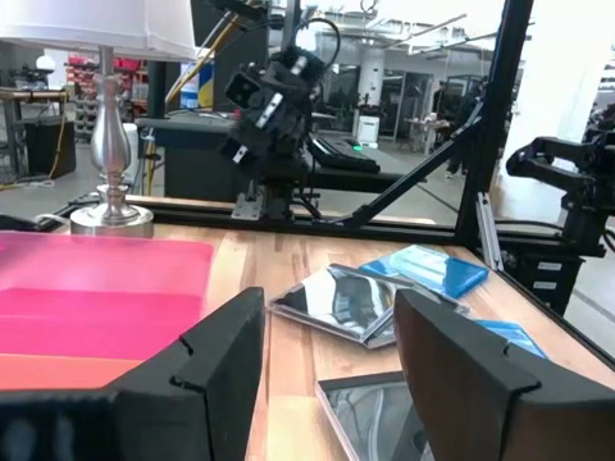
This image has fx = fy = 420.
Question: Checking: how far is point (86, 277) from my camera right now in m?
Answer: 0.497 meters.

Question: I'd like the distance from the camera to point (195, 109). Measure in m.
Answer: 1.514 meters.

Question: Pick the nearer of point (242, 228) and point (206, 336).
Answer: Point (206, 336).

